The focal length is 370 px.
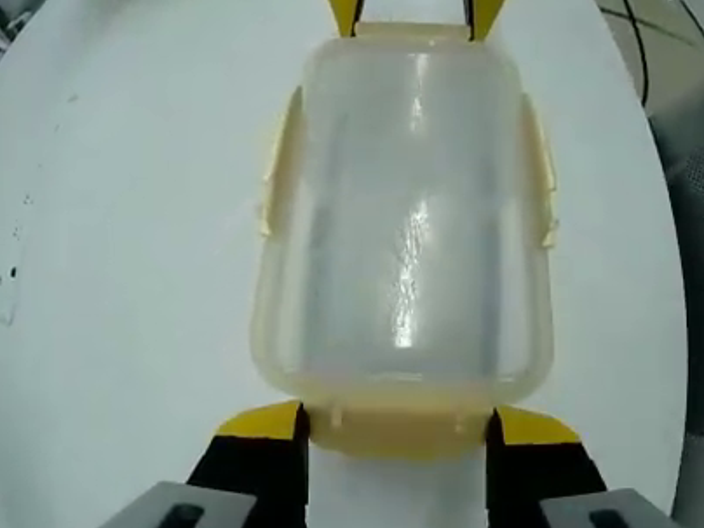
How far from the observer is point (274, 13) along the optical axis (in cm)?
30.5

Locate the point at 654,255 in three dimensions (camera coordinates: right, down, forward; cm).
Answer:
(20.9, -0.2, 19.4)

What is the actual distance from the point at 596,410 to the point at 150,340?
0.947ft

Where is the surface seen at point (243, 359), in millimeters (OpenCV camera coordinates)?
(-66, 58, 211)

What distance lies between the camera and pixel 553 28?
0.866ft

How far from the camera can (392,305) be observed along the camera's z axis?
0.542 ft

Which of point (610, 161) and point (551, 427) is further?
point (610, 161)

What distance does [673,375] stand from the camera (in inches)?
6.67

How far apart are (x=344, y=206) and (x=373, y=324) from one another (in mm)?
60

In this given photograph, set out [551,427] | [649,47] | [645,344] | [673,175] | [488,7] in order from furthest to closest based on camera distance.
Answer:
[649,47], [673,175], [645,344], [488,7], [551,427]

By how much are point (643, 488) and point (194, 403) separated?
29.7 centimetres

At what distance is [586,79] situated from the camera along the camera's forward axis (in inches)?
9.54

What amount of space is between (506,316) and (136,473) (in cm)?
26.0

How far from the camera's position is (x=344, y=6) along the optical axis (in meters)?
0.153

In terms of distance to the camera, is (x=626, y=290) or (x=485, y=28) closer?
(x=485, y=28)

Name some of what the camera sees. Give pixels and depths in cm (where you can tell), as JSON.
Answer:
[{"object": "white table", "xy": [96, 258], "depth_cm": 24.7}, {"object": "clear plastic food container", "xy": [403, 223]}]

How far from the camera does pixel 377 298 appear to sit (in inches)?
6.58

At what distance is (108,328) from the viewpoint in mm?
229
